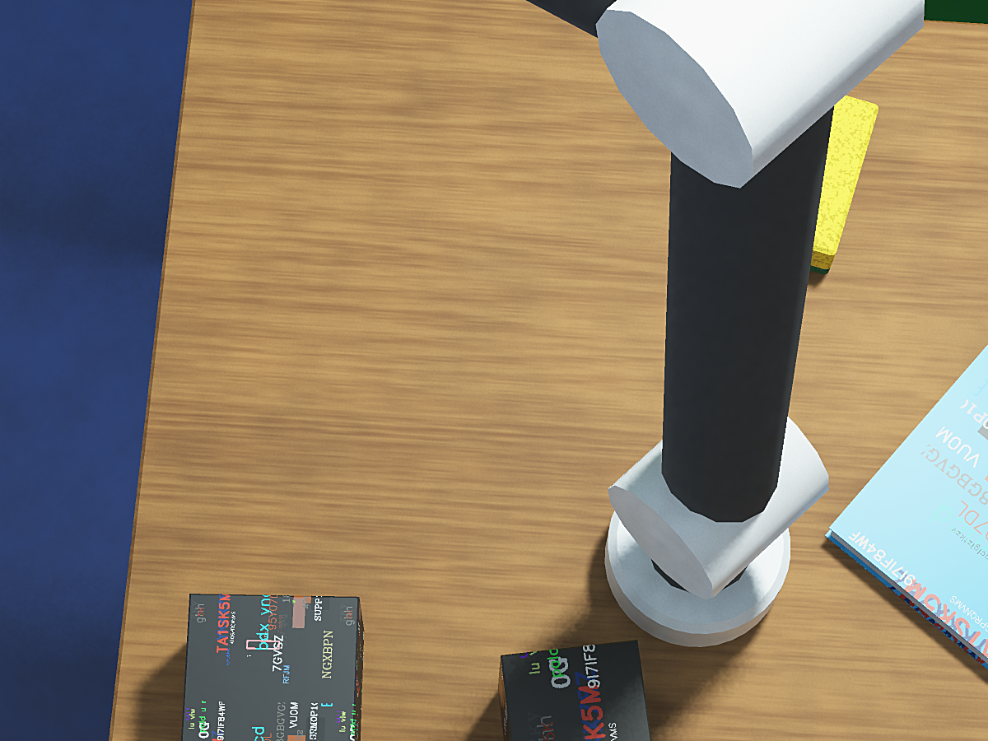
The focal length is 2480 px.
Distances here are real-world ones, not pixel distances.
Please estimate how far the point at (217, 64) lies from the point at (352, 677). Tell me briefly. ~0.4 metres
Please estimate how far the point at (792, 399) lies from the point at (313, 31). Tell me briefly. ~0.3 metres
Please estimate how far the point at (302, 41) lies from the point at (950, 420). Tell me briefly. ~0.4 metres
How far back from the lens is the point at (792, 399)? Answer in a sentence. The camera is 1.2 metres from the point at (792, 399).
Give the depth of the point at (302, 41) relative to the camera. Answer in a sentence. Its depth is about 1.3 metres.
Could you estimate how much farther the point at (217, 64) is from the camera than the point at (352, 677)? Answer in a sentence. The gap is 0.2 metres.
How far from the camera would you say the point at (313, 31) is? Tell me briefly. Around 1.3 metres.
